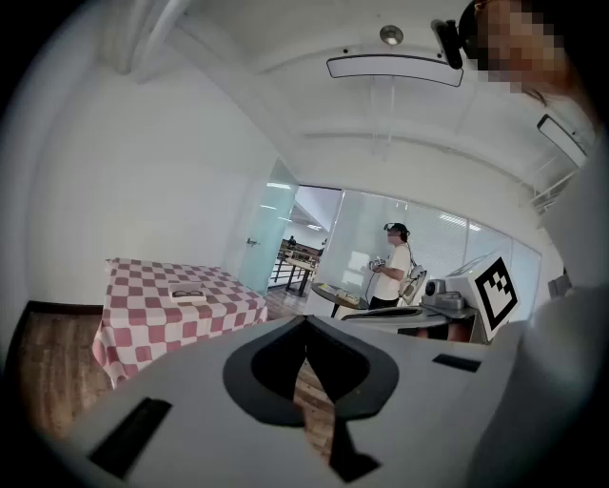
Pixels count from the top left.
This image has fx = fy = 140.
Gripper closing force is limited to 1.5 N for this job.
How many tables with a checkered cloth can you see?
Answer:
There is one table with a checkered cloth.
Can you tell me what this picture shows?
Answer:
It is a wide-angle view of a white-walled room with a cloth-covered table on the left, a glass partition with an open door, and a person in a white shirt and headgear standing near some equipment.
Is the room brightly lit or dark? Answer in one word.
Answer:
Bright
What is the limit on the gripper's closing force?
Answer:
The closing force is limited to 1.5 N.
Need depth of the spot near (188,296) from the camera. Answer in cm.
Answer:
About 53 cm.
Work out how far the spot near (330,296) is from the camera's viewpoint. Answer in cm.
Answer:
About 158 cm.
In this picture, how far from the camera is the point at (312,142)? Answer in cm.
Answer:
About 269 cm.
What's the straight distance from the point at (368,212) over to the spot near (188,296)? Answer in cm.
Answer:
About 247 cm.
